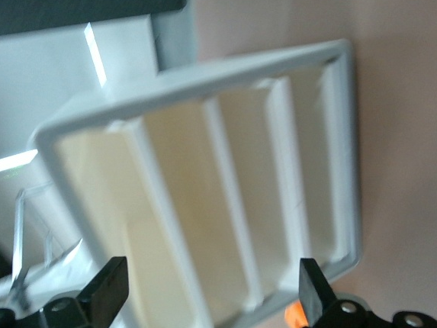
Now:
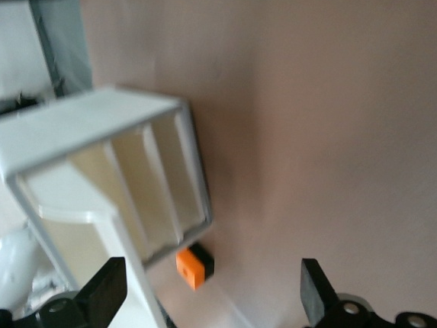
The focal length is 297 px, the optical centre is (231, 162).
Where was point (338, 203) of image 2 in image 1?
out of view
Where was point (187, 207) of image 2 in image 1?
[319, 231]
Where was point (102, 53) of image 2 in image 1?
[212, 17]
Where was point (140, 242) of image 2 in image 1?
[244, 279]
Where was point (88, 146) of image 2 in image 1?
[179, 97]
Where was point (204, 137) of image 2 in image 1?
[374, 109]
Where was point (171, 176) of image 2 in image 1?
[304, 176]
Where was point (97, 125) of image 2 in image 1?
[197, 75]
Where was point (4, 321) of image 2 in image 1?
on the gripper
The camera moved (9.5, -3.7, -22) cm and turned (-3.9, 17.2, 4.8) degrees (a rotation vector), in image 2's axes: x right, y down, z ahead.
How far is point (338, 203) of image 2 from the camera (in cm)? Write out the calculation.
In image 1: out of view, so can't triangulate
Depth by eye ~ 36.9 cm
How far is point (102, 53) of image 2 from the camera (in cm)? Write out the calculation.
In image 1: (212, 17)
Lens distortion: small
Corrected for the turn = (212, 17) rotated by (3.9, -17.2, -4.8) degrees = (100, -15)
Shift in y = -15 - 53 = -68 px
Pixels from centre = -15 - 162 = -177 px
Depth = (focal length * move down - pixels from centre * move ahead) / shift = (297 * (-3.7) - (-177) * (-22)) / (-68) = (-1098.9 - 3894) / (-68) = -4992.9 / (-68) = 73.4 cm
